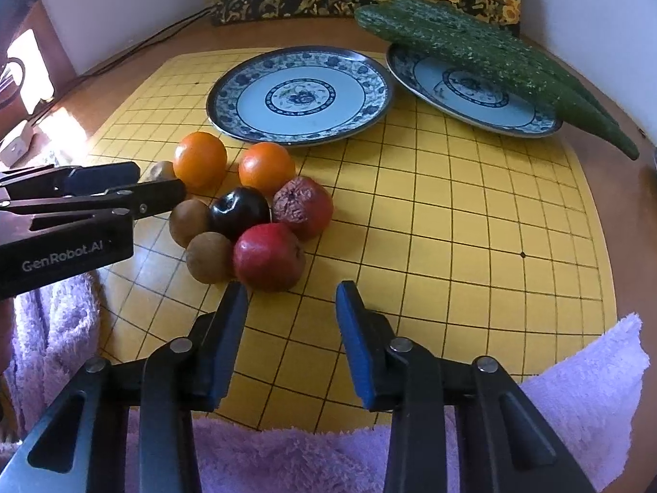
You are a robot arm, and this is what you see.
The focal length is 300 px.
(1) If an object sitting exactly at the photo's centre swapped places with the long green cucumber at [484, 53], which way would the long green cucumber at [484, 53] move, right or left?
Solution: left
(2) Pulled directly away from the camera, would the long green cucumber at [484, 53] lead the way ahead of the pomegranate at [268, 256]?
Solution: yes
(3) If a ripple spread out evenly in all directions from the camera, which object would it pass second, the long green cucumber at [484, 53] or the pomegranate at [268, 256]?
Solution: the long green cucumber
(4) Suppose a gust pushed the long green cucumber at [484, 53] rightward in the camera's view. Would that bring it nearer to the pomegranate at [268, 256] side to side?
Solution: no
